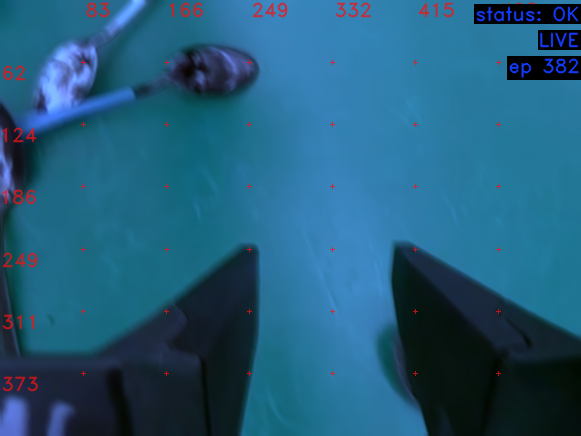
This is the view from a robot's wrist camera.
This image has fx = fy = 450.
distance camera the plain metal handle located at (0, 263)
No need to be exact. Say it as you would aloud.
two hundred thirty-four millimetres
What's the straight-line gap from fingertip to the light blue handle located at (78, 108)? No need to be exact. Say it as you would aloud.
two hundred eight millimetres
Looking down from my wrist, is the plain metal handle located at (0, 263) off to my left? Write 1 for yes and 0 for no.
1
